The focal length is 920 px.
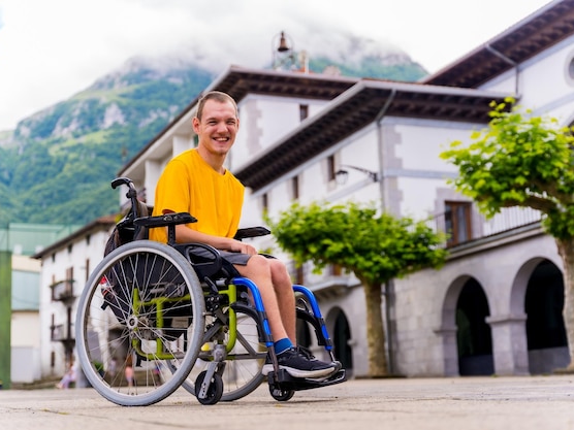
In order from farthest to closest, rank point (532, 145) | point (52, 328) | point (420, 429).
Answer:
point (52, 328) > point (532, 145) > point (420, 429)

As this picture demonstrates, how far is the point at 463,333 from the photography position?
84.4ft

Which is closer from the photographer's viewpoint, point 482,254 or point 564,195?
point 564,195

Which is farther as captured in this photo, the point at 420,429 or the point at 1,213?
the point at 1,213

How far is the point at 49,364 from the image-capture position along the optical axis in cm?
5875

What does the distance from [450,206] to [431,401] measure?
22.0m

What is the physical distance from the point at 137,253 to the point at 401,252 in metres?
17.2

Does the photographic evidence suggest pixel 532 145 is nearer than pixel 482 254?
Yes

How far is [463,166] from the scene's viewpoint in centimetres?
1588

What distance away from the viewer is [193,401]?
193 inches

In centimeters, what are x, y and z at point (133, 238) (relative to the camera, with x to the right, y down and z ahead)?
(-79, 12, 476)

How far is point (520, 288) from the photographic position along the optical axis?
20.3m

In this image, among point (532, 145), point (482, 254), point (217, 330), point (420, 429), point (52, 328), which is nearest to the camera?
point (420, 429)

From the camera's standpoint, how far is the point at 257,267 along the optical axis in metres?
4.27

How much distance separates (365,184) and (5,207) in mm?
47539

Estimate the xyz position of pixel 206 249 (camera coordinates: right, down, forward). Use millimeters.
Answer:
(-382, 163, 4415)

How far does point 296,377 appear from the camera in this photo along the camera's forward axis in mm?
3978

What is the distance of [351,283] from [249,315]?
22.6 m

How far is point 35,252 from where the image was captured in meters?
60.4

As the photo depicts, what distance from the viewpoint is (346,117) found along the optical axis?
25.8m

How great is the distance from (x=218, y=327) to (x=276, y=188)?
2720cm

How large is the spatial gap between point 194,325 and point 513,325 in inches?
673

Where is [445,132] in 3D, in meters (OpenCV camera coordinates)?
(4.33, -2.26, 25.20)
